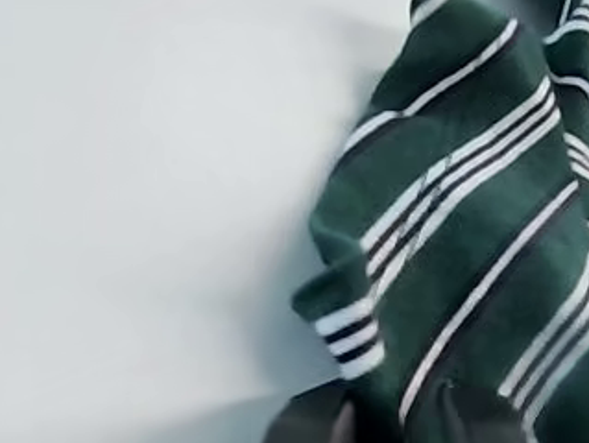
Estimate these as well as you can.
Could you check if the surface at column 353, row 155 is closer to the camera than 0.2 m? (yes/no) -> yes
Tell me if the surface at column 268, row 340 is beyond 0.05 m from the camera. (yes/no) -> yes
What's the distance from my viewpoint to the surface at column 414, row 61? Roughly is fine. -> 0.13 m
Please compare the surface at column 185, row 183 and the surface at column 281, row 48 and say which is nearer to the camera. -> the surface at column 185, row 183
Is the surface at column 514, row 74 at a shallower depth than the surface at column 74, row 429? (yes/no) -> no
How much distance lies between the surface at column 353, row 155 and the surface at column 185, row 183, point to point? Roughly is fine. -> 0.03 m
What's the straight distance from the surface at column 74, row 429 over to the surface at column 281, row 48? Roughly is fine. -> 0.09 m
